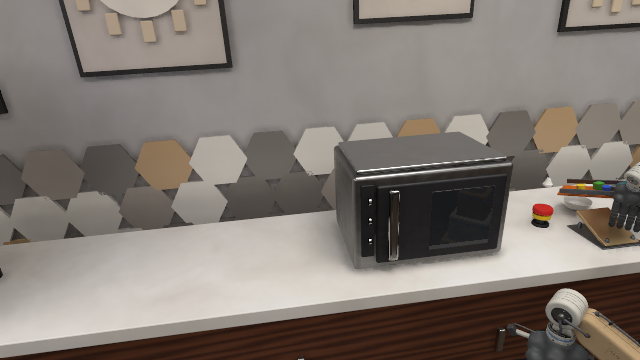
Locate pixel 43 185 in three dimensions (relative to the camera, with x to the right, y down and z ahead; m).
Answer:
(-1.512, 0.030, 2.043)

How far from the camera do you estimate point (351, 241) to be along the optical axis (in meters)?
1.52

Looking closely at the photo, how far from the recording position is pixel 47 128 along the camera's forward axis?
1.96 metres

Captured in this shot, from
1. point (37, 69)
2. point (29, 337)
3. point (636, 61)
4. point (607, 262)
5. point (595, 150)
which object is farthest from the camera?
point (595, 150)

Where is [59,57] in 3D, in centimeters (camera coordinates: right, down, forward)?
(-128.7, -60.5, 184.6)

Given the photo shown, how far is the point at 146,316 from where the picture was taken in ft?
4.40

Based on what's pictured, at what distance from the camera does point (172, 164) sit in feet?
6.86

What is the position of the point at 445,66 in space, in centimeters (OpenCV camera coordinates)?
(70.9, -64.1, 211.1)

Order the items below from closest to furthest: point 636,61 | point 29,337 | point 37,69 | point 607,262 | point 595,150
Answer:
point 29,337, point 607,262, point 37,69, point 636,61, point 595,150

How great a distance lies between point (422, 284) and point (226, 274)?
0.79 meters

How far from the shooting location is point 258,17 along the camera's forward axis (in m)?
1.90

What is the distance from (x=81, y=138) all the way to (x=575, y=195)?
2.51m

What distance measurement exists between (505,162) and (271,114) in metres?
1.21

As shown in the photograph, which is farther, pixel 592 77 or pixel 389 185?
pixel 592 77

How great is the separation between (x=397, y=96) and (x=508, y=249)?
101.0cm

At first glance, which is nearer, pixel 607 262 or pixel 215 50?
pixel 607 262

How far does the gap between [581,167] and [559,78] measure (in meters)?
0.64

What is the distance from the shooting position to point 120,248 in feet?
5.87

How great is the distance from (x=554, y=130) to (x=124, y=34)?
249.4cm

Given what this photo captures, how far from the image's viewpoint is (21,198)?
205.3cm

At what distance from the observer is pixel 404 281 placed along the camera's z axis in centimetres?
144.8

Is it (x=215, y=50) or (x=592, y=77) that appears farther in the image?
(x=592, y=77)

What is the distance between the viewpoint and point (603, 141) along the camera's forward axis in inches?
94.39
